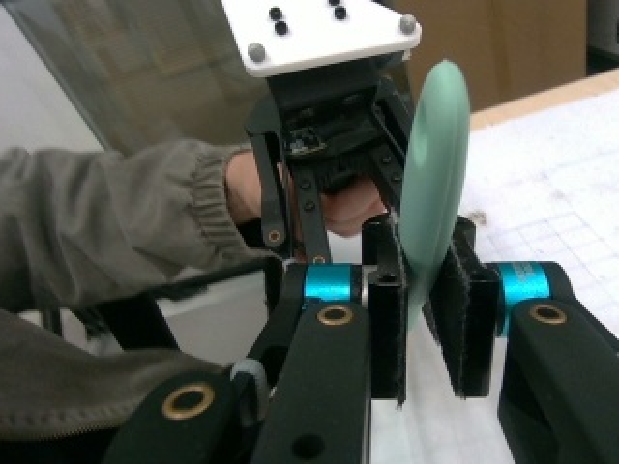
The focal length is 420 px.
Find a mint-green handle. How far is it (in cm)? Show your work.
Location: (438, 144)
Endpoints: (404, 189), (459, 197)
Size in the image = sqrt((459 - 404)^2 + (197 - 189)^2) = 56 px
True size ≈ 1.1 cm
Distance from the camera = focal length * true size / size in the image = 420 * 1.1 / 56 = 8.3 cm
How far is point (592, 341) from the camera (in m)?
0.062
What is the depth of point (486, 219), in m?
0.365
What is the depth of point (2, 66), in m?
1.824
